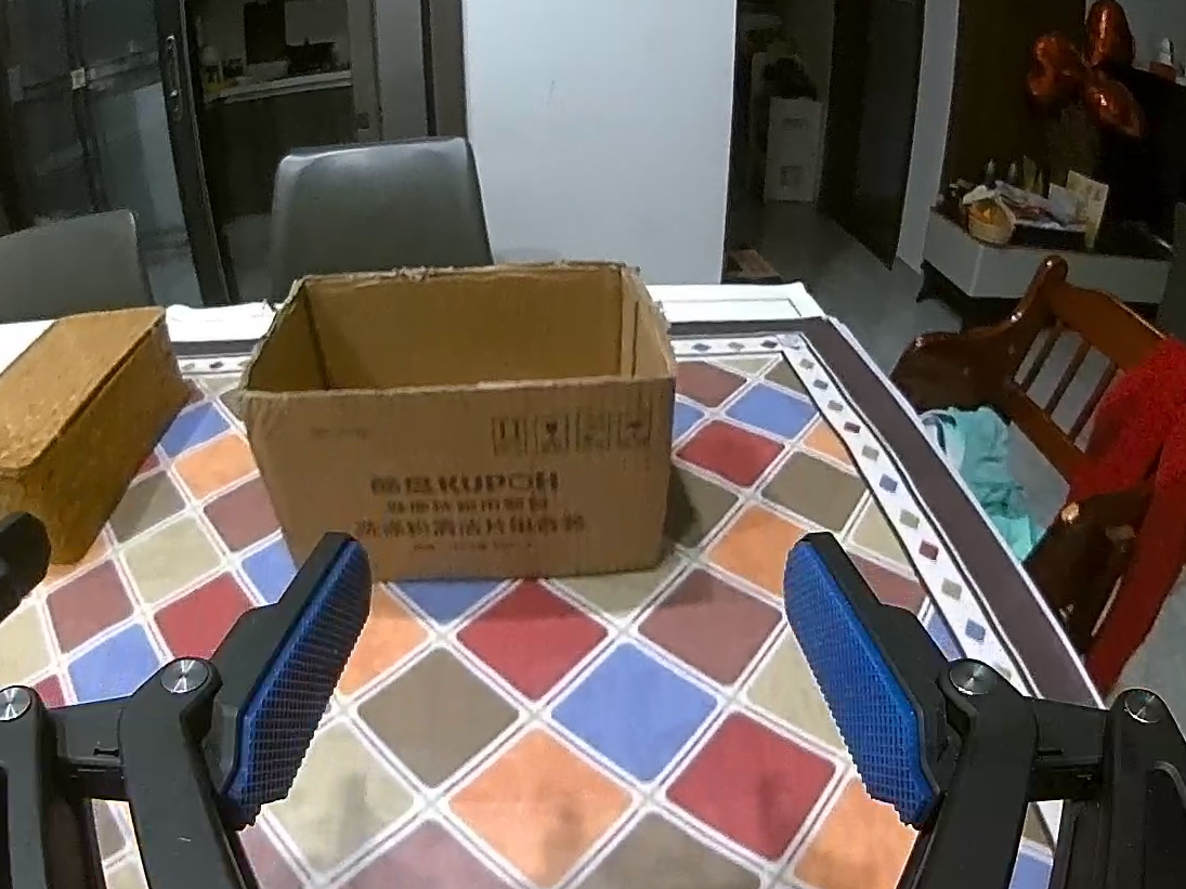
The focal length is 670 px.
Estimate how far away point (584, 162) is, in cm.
146.9
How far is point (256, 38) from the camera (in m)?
3.25
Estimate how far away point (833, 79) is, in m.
3.13
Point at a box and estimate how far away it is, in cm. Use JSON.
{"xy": [480, 423], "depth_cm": 33.4}
